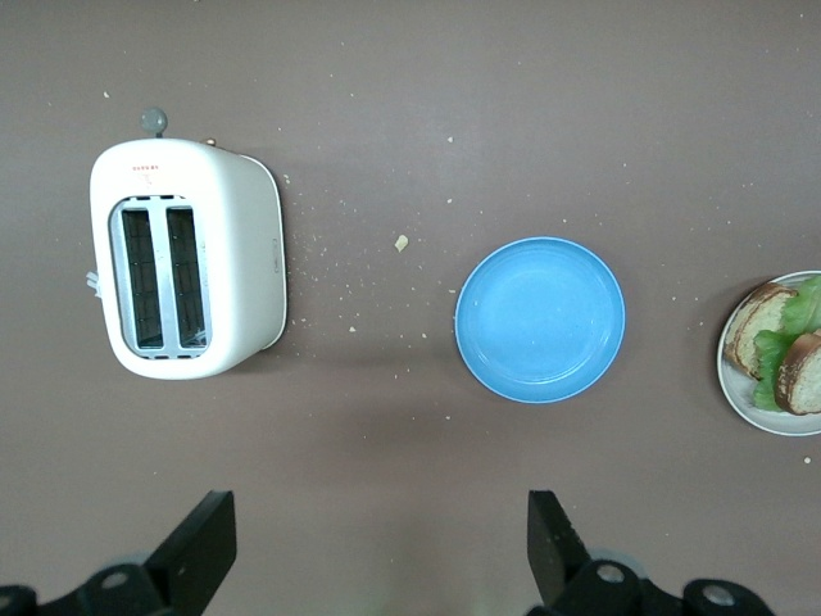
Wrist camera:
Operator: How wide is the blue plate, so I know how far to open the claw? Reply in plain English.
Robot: The breadth of the blue plate is about 7.9 inches.
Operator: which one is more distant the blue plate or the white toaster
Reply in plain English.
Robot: When the blue plate and the white toaster are compared by camera distance, the farther is the blue plate.
